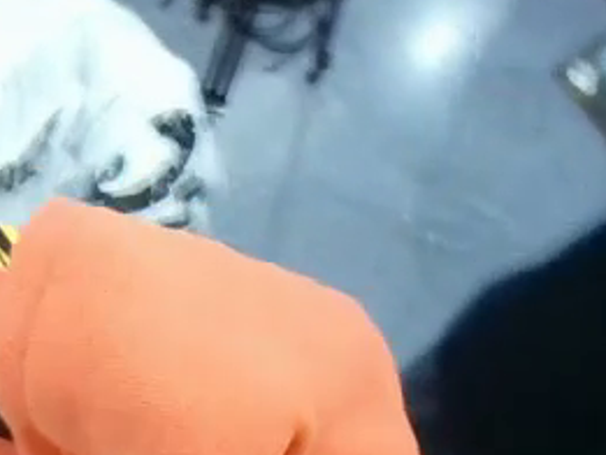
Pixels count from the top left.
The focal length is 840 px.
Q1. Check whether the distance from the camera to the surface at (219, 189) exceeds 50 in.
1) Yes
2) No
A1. 1) Yes

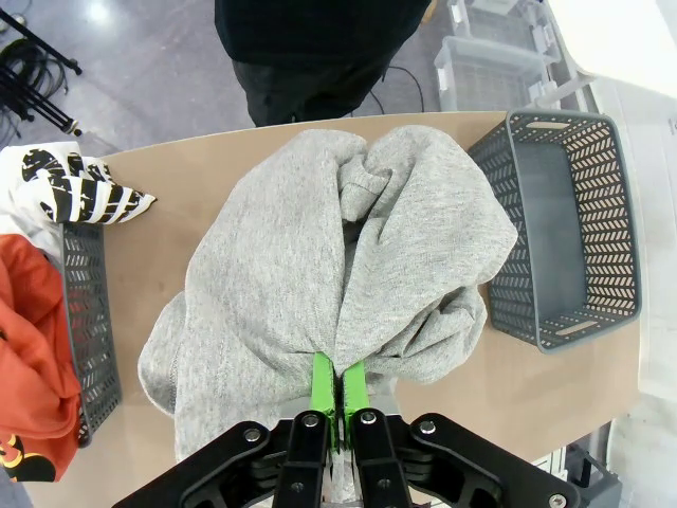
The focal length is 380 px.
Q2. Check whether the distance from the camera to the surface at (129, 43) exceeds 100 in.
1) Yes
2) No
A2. 2) No

